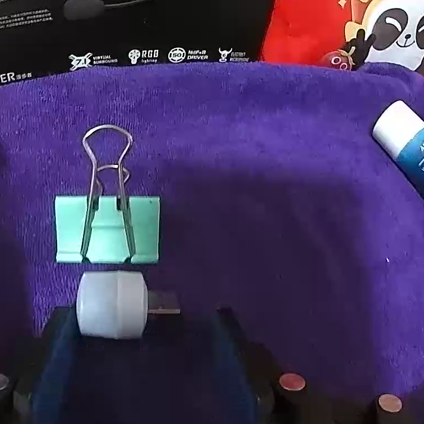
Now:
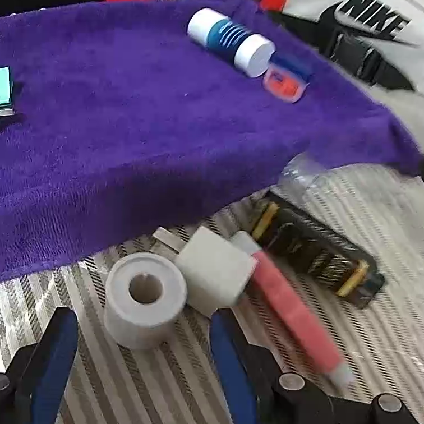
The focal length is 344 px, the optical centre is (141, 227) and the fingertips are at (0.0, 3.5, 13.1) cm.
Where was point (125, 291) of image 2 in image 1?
out of view
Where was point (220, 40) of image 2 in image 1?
[420, 161]
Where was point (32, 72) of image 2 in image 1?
[179, 179]
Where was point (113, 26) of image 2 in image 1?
[289, 106]
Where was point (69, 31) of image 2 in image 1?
[233, 107]
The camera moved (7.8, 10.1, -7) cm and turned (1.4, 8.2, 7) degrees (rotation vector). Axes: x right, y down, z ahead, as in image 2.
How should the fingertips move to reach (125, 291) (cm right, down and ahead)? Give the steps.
In image 1: out of view, so can't triangulate
Estimated depth ≈ 12.1 cm
Right of the camera = (x - centre x) × depth / focal length = (125 - 141) × 12.1 / 344 = -0.6 cm
Down from the camera = (y - centre y) × depth / focal length = (291 - 227) × 12.1 / 344 = 2.3 cm
Offset = (right, down, depth) - fingertips = (-0.6, 2.3, 12.1) - (0.0, 3.5, 13.1) = (-0.6, -1.2, -1.0) cm
Between the fingers? maybe
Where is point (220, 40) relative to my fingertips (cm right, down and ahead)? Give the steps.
In image 1: (420, 161)
Lens distortion: too large to triangulate
Estimated depth ≈ 25.3 cm
Right of the camera ≈ 6.6 cm
Down from the camera ≈ -15.8 cm
Offset = (right, down, depth) - fingertips = (6.6, -15.8, 25.3) - (0.0, 3.5, 13.1) = (6.6, -19.3, 12.2) cm
Between the fingers? no
